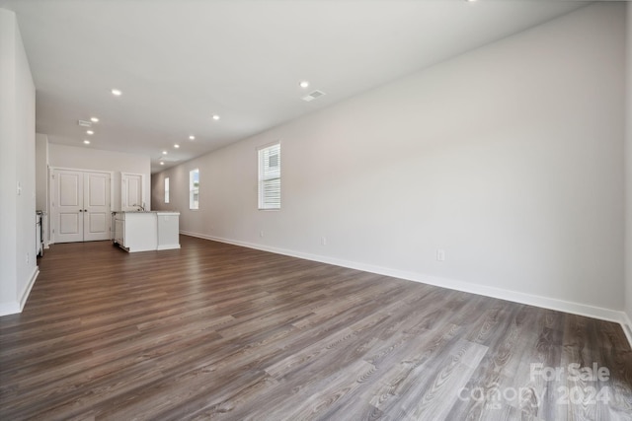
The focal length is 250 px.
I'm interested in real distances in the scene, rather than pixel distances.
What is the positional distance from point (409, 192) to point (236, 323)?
256 centimetres

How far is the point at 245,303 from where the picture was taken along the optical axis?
2.53 metres

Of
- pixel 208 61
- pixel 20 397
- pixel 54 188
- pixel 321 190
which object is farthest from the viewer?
pixel 54 188

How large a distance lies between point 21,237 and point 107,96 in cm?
254

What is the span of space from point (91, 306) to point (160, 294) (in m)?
0.57

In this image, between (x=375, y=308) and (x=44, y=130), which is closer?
(x=375, y=308)

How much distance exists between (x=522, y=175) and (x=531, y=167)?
106mm

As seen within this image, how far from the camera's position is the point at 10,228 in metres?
2.27

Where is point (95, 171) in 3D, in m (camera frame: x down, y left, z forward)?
(-1.16, 6.47, 7.46)

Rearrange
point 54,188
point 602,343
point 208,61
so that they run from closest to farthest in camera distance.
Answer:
point 602,343
point 208,61
point 54,188

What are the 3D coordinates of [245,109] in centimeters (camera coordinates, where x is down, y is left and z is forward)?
(-181, 127, 457)

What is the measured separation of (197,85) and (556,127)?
14.1 feet

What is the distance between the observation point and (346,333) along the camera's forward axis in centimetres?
192

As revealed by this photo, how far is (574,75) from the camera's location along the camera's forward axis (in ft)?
7.61

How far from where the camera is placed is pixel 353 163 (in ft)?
13.3

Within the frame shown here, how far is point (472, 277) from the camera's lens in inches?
113

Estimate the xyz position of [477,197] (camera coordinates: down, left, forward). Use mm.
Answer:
(-143, -1796, 2830)

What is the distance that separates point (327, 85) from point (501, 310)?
135 inches

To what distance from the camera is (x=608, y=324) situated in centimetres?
208

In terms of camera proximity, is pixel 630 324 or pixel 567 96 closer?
pixel 630 324

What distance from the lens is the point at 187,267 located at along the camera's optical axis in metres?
4.06

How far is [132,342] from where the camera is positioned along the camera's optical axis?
177 centimetres

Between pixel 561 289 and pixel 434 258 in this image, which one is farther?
pixel 434 258
